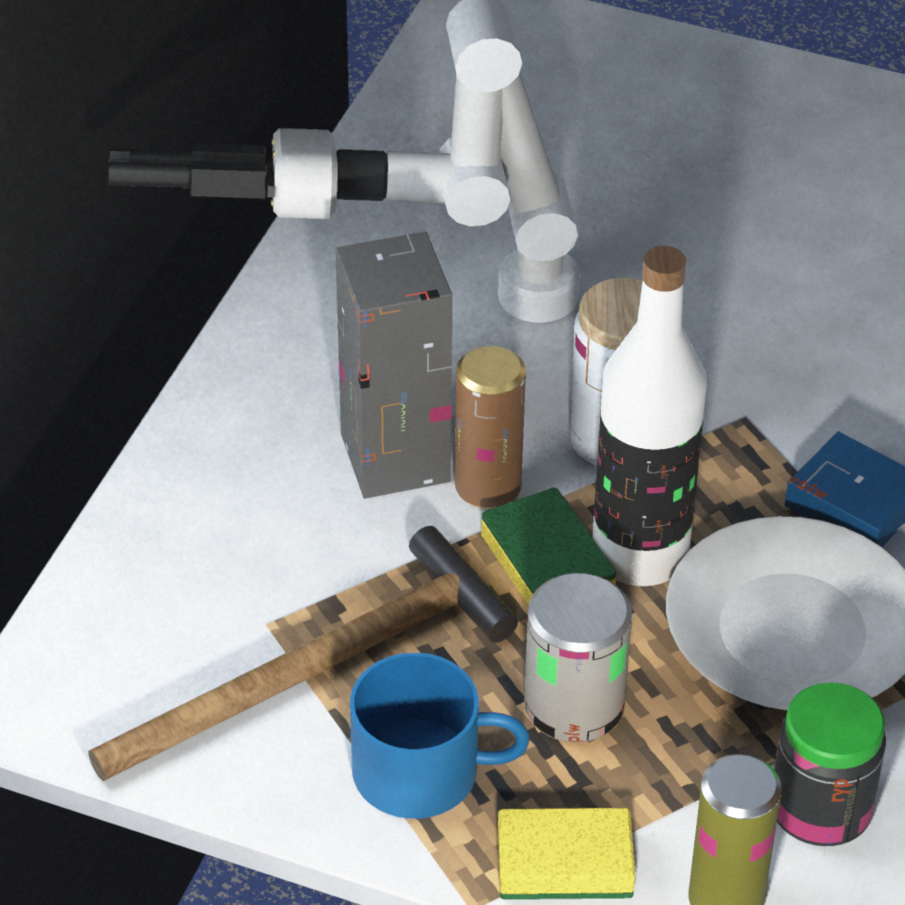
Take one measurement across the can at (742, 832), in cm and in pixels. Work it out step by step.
Real size ~ 5.2 cm
Edges: (695, 827), (774, 836)
Size in the image = sqrt((774 - 695)**2 + (836 - 827)**2) = 80 px
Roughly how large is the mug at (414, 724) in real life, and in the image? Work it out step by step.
Real size ~ 11.5 cm
Edges: (370, 667), (468, 793)
Size in the image = sqrt((468 - 370)**2 + (793 - 667)**2) = 160 px
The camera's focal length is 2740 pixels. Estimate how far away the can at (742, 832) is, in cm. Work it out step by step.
Depth = focal length * real size / size in the image = 2740 * 5.2 / 80 = 178.1 cm
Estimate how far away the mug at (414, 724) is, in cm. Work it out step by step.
Depth = focal length * real size / size in the image = 2740 * 11.5 / 160 = 196.9 cm
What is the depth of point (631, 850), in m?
1.90
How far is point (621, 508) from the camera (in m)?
2.05
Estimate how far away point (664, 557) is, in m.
2.09
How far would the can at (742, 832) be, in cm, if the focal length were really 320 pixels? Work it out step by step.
Depth = focal length * real size / size in the image = 320 * 5.2 / 80 = 20.8 cm
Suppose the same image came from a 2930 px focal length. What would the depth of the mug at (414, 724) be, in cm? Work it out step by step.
Depth = focal length * real size / size in the image = 2930 * 11.5 / 160 = 210.6 cm
